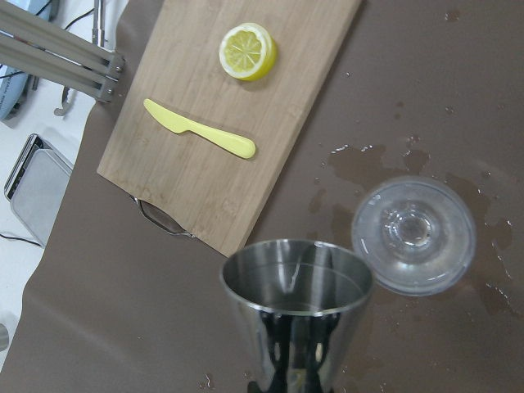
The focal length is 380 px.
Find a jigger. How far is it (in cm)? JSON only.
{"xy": [299, 292], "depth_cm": 18.1}
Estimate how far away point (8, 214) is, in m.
0.78
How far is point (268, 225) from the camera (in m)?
0.45
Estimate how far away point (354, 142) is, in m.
0.41
